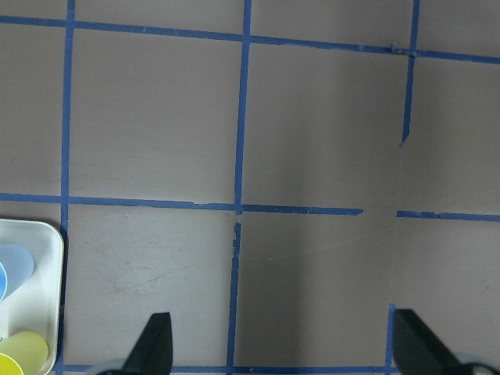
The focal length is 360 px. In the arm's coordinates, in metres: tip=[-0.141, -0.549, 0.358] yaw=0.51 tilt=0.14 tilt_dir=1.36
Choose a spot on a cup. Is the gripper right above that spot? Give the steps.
Cup: pixel (25, 351)
Spot straight below the gripper: (239, 227)
Offset right in the image ≈ -0.278 m
Offset up in the image ≈ -0.144 m
Image right, in the arm's axes = (cos(yaw), sin(yaw)) = (cos(0.51), sin(0.51)) = (0.873, 0.488)
Image up, in the arm's axes = (-sin(yaw), cos(yaw)) = (-0.488, 0.873)
Move = offset right × image right + offset up × image up = -0.278 × (0.873, 0.488) + (-0.144) × (-0.488, 0.873) = (-0.172, -0.261) m
Goal = tip + move = (-0.141, -0.549) + (-0.172, -0.261) = (-0.313, -0.810) m
Length of the move = √((-0.172)² + (-0.261)²) = 0.313 m
Lined up (within 0.02 m)? 0.313 ≥ 0.02, so no
